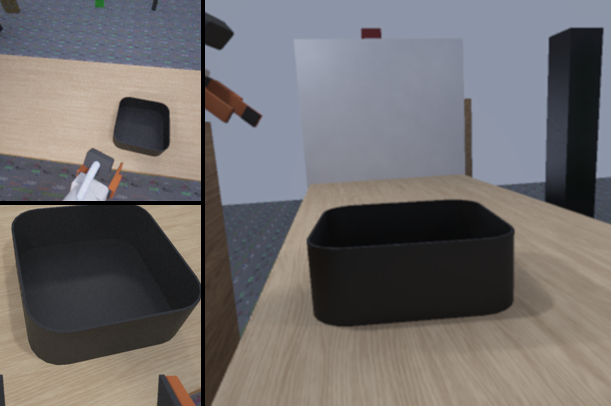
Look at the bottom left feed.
Which way, and how far, should the hand shift sideways to be centered on the bin?
A) 3.3 centimetres left
B) 3.3 centimetres right

B) 3.3 centimetres right

In the approach direction, what's the distance between the fingertips and the bin?
A) 17.3 centimetres
B) 32.7 centimetres
C) 61.9 centimetres

B) 32.7 centimetres

